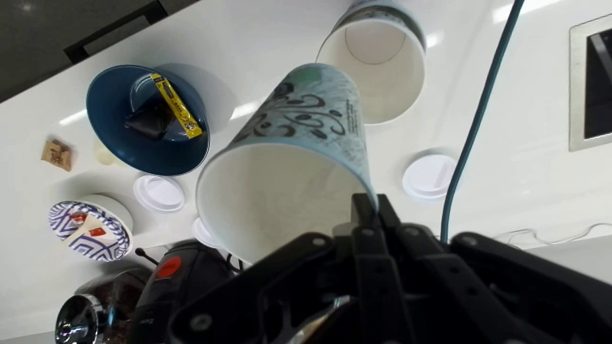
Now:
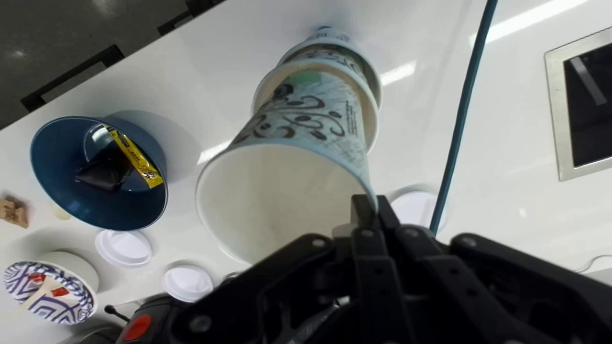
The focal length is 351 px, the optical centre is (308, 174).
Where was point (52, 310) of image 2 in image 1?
[90, 248]
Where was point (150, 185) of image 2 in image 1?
[189, 136]
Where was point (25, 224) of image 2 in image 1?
[68, 167]
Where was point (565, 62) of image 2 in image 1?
[588, 38]
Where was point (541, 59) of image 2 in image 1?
[567, 34]
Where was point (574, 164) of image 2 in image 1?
[585, 136]
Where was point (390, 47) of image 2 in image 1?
[427, 15]
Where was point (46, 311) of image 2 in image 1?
[85, 249]
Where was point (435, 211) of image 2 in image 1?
[457, 168]
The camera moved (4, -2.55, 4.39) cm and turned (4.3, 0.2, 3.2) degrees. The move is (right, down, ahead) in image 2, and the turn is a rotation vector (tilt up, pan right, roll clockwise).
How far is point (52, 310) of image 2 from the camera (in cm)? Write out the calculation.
Match in image 1: (90, 248)
Lens distortion: small
Corrected for the turn = (90, 248) rotated by (-4.3, -0.2, -3.2) degrees = (89, 289)
Disparity in x = 89 - 52 = 37 px
Pixels from centre = 89 - 308 = -219 px
Depth = (focal length * move right - pixels from centre * move ahead) / disparity = (351 * 4 - (-219) * 4.39) / 37 = (1404 - (-961.41)) / 37 = 2365.41 / 37 = 63.9 cm
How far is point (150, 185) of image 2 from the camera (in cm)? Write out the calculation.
Match in image 1: (189, 136)
Lens distortion: small
Corrected for the turn = (189, 136) rotated by (-4.3, -0.2, -3.2) degrees = (187, 169)
Disparity in x = 187 - 150 = 37 px
Pixels from centre = 187 - 308 = -121 px
Depth = (focal length * move right - pixels from centre * move ahead) / disparity = (351 * 4 - (-121) * 4.39) / 37 = (1404 - (-531.19)) / 37 = 1935.19 / 37 = 52.3 cm
